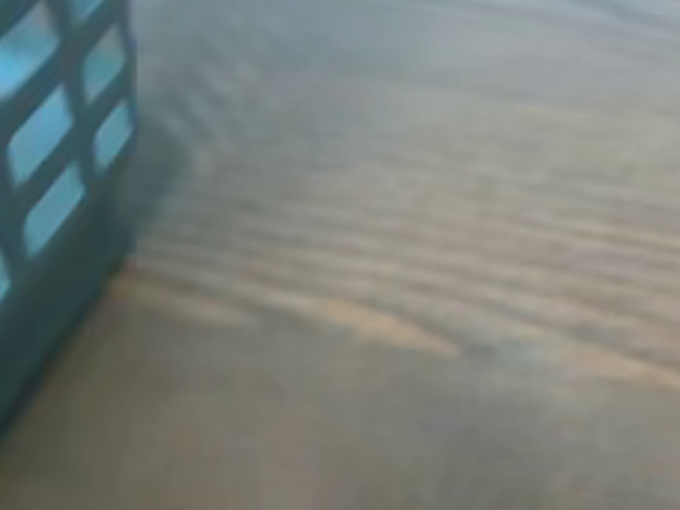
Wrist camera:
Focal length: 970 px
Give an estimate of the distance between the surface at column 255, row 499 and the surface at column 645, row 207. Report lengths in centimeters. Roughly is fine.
17 centimeters
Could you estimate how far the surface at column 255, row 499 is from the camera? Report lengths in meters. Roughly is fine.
0.25 meters
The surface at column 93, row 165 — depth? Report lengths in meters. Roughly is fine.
0.28 meters
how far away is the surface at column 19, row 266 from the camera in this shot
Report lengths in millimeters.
255 millimeters
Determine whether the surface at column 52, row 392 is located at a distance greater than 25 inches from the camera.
no
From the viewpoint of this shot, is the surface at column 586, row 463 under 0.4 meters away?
yes
